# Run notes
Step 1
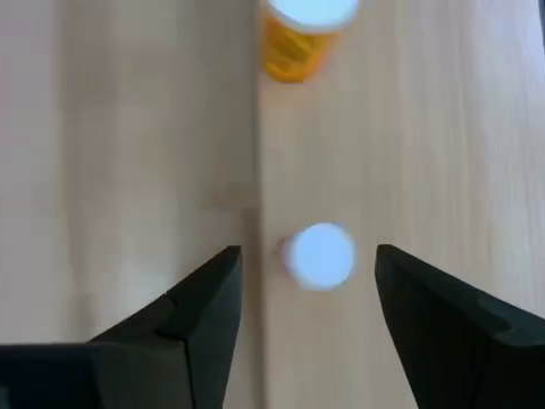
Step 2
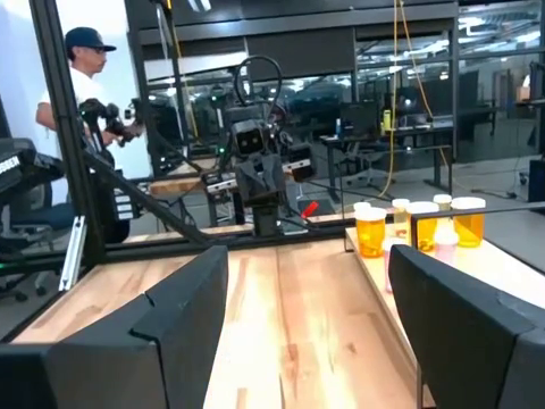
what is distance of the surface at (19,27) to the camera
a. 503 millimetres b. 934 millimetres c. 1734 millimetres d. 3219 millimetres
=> d
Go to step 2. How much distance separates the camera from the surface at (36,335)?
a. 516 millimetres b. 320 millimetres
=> a
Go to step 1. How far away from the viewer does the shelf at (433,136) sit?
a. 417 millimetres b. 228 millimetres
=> b
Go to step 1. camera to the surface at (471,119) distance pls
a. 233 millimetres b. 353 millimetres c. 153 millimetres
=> a
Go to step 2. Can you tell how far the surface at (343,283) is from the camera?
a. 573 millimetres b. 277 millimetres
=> a
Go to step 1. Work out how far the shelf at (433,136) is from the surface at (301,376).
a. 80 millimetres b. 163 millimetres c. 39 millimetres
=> b
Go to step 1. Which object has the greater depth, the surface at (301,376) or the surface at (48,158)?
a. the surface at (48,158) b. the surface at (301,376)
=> a
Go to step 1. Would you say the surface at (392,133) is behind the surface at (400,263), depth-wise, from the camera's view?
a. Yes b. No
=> a
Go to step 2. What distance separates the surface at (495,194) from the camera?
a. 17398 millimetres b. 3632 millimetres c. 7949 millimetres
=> b
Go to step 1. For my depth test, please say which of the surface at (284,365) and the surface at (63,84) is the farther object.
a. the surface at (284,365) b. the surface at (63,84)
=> b
